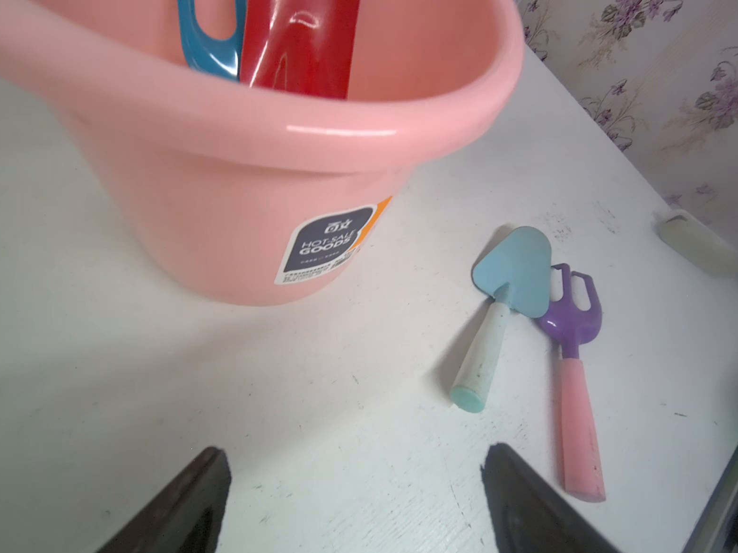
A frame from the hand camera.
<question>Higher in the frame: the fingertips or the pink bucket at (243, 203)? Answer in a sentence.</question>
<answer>In the frame, the pink bucket at (243, 203) appears higher than the fingertips.</answer>
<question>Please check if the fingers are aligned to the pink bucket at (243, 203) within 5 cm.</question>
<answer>No.</answer>
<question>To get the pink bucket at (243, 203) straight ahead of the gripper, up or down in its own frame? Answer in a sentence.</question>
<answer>Move up.</answer>
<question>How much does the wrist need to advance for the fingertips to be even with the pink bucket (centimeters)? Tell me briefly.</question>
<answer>Still 5.1 cm.</answer>
